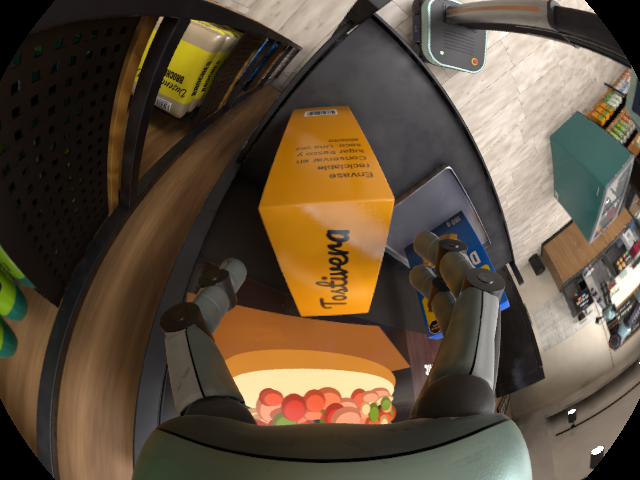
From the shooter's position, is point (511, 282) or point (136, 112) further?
point (511, 282)

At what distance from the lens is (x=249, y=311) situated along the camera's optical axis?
20.5 cm

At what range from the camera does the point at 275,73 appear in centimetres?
100.0

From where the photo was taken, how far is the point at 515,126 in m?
1.148

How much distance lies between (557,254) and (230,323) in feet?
14.721

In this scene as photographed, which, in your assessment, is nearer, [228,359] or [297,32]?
[228,359]

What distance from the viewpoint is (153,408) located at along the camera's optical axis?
3.57 inches

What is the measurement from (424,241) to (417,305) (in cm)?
45.3

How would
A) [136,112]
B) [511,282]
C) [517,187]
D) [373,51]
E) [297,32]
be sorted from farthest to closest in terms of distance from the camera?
[511,282] > [517,187] > [297,32] > [373,51] > [136,112]

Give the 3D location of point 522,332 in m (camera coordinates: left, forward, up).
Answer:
(-2.269, 1.485, -1.036)

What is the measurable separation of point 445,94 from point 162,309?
386 millimetres

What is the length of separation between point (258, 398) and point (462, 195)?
0.433m

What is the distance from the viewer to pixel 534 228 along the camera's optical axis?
210.8cm

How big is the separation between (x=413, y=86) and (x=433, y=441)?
0.311 m

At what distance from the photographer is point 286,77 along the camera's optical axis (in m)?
1.086

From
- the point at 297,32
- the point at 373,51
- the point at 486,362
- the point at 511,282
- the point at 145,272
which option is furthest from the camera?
the point at 511,282

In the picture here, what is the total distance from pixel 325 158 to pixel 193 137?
1.189 ft

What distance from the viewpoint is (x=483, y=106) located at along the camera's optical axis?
110.1cm

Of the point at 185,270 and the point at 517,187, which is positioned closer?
the point at 185,270

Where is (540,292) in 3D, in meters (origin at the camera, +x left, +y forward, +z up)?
(-4.138, 2.426, -0.985)

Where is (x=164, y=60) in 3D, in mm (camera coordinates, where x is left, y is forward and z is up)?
(125, 97, 145)

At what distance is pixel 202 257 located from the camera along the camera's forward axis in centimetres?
20.4

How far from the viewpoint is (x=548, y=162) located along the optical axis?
1.311 meters
